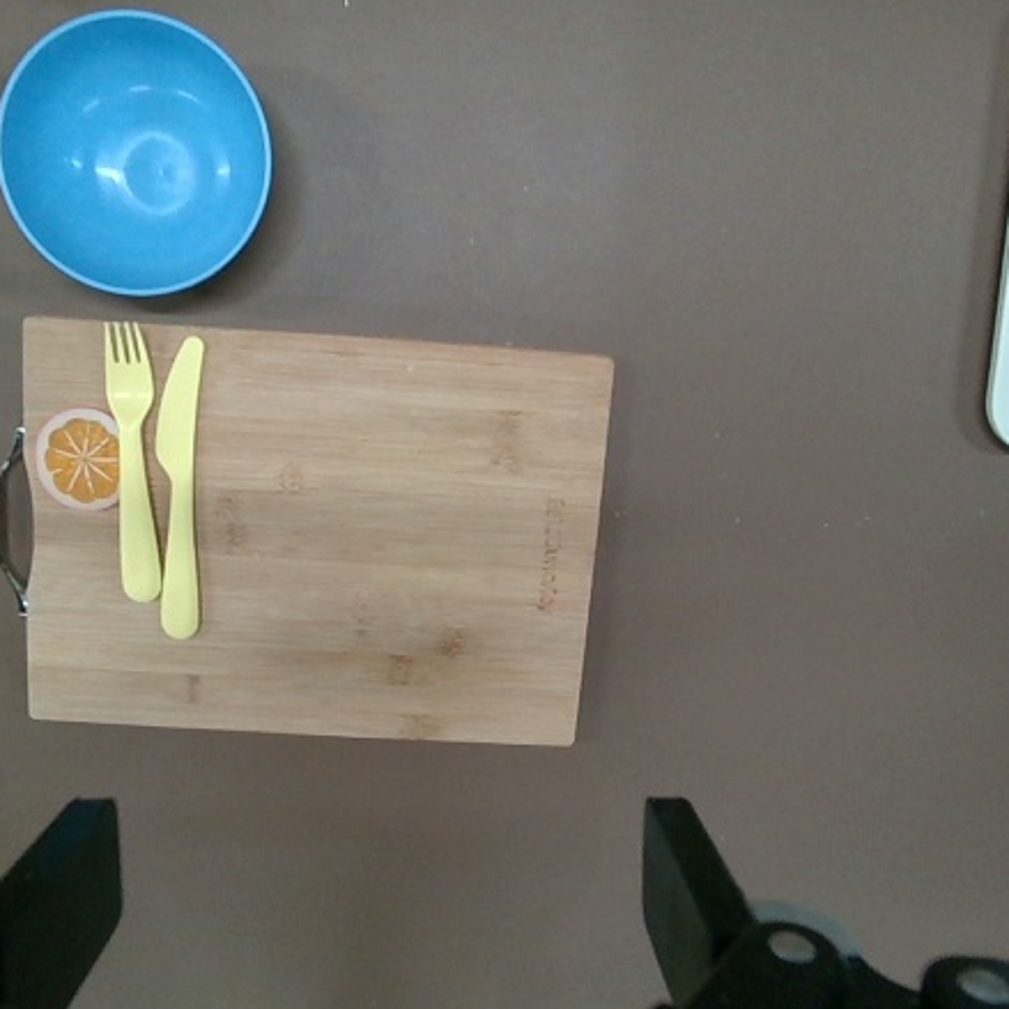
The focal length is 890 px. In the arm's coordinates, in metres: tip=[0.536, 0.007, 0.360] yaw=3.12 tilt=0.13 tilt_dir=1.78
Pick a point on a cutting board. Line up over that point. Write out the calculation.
Cutting board: at (398, 493)
Spot straight below the gripper: (403, 460)
Offset right in the picture: about -0.004 m
Offset up in the picture: about -0.019 m
Picture right, in the arm's axes = (cos(yaw), sin(yaw)) = (cos(3.12), sin(3.12)) = (-1.000, 0.022)
Picture up, in the arm's axes = (-sin(yaw), cos(yaw)) = (-0.022, -1.000)
Move = offset right * picture right + offset up * picture up = -0.004 * (-1.000, 0.022) + (-0.019) * (-0.022, -1.000) = (0.004, 0.019) m
Goal = tip + move = (0.536, 0.007) + (0.004, 0.019) = (0.540, 0.026) m
Distance to move = sqrt(0.004^2 + 0.019^2) = 0.019 m
Already lined up (within 0.02 m)? 0.019 < 0.02, so yes
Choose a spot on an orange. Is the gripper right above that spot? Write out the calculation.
Orange: at (76, 458)
Spot straight below the gripper: (403, 460)
Offset right in the picture: about -0.182 m
Offset up in the picture: about 0.006 m
Picture right, in the arm's axes = (cos(yaw), sin(yaw)) = (cos(3.12), sin(3.12)) = (-1.000, 0.022)
Picture up, in the arm's axes = (-sin(yaw), cos(yaw)) = (-0.022, -1.000)
Move = offset right * picture right + offset up * picture up = -0.182 * (-1.000, 0.022) + 0.006 * (-0.022, -1.000) = (0.182, -0.010) m
Goal = tip + move = (0.536, 0.007) + (0.182, -0.010) = (0.718, -0.003) m
Distance to move = sqrt(0.182^2 + (-0.010)^2) = 0.182 m
Lined up (within 0.02 m)? 0.182 >= 0.02, so no
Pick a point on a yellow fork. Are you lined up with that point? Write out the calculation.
Yellow fork: at (127, 361)
Spot straight below the gripper: (403, 460)
Offset right in the picture: about -0.150 m
Offset up in the picture: about 0.059 m
Picture right, in the arm's axes = (cos(yaw), sin(yaw)) = (cos(3.12), sin(3.12)) = (-1.000, 0.022)
Picture up, in the arm's axes = (-sin(yaw), cos(yaw)) = (-0.022, -1.000)
Move = offset right * picture right + offset up * picture up = -0.150 * (-1.000, 0.022) + 0.059 * (-0.022, -1.000) = (0.149, -0.062) m
Goal = tip + move = (0.536, 0.007) + (0.149, -0.062) = (0.685, -0.055) m
Distance to move = sqrt(0.149^2 + (-0.062)^2) = 0.161 m
Lined up (within 0.02 m)? 0.161 >= 0.02, so no
